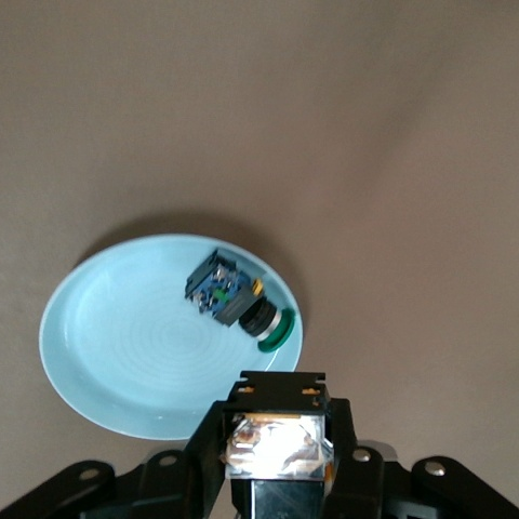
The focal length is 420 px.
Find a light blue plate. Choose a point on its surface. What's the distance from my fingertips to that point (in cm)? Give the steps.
Where the fingertips would meet: pixel (279, 422), depth ≈ 16.4 cm
Light blue plate: pixel (133, 357), depth ≈ 32.3 cm
Ahead = object depth - fingertip depth = 32.3 - 16.4 = 15.9 cm
Right of the fingertips ≈ -12.3 cm
Down from the fingertips ≈ 1.0 cm
Straight-line distance = √(ahead² + right² + down²) = √(15.9² + (-12.3)² + 1.0²) = 20.1 cm
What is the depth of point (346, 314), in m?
0.35
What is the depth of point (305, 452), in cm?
13.6
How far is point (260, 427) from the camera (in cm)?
13.6
